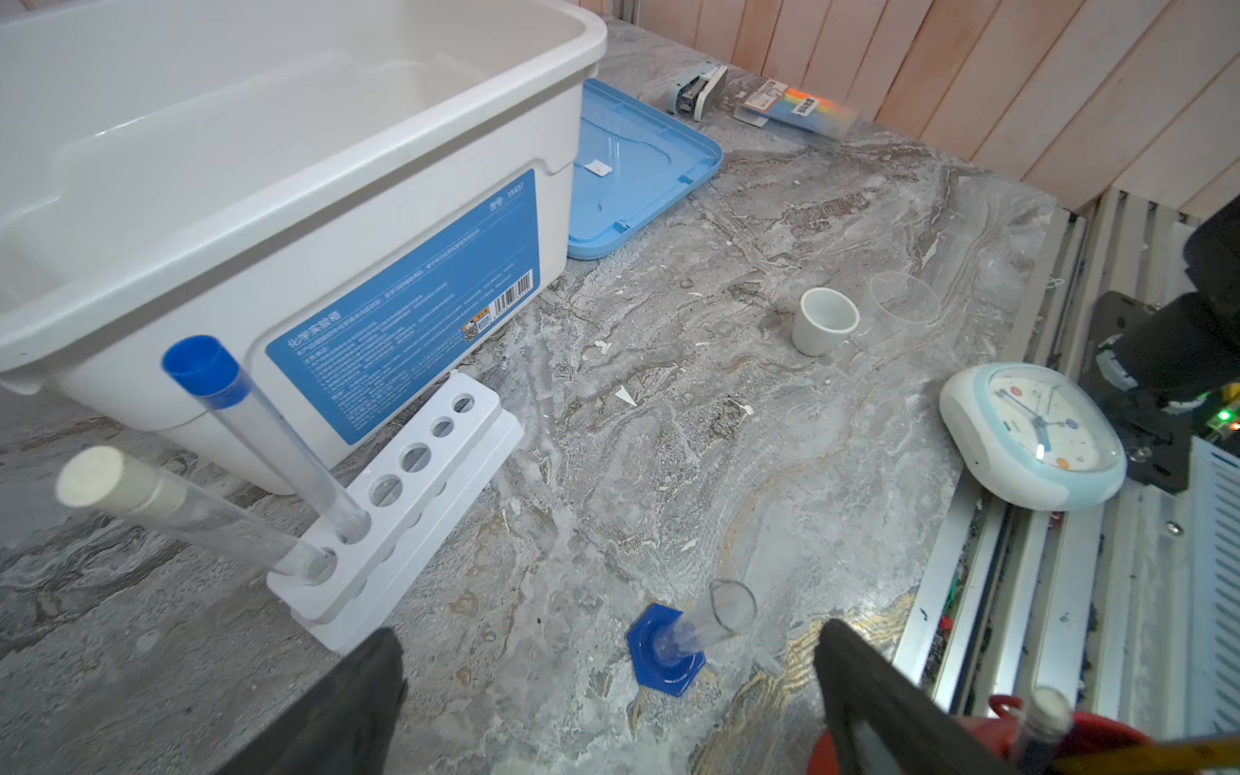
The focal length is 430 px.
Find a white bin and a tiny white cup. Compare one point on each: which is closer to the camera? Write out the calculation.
White bin: at (200, 119), depth ≈ 29.3 cm
Tiny white cup: at (828, 316), depth ≈ 35.8 cm
Depths: 29.3 < 35.8
Answer: white bin
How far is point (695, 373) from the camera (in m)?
0.346
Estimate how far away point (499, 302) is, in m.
0.327
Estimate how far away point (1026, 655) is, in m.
0.259
